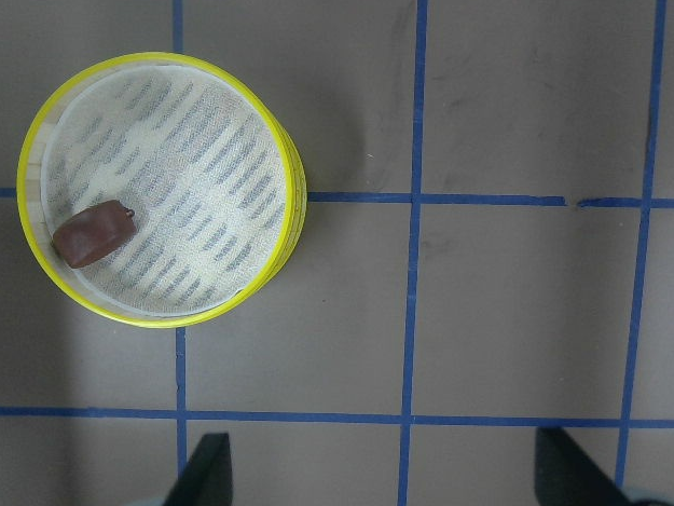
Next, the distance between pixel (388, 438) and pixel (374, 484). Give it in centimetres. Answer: Straight line: 5.6 centimetres.
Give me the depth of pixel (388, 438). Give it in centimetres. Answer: Somewhere near 54.1 centimetres.
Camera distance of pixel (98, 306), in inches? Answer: Approximately 16.1 inches.
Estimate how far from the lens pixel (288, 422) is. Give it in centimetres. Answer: Roughly 54.1 centimetres.
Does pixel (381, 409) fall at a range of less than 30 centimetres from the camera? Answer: nope
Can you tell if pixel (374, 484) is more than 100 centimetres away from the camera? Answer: nope
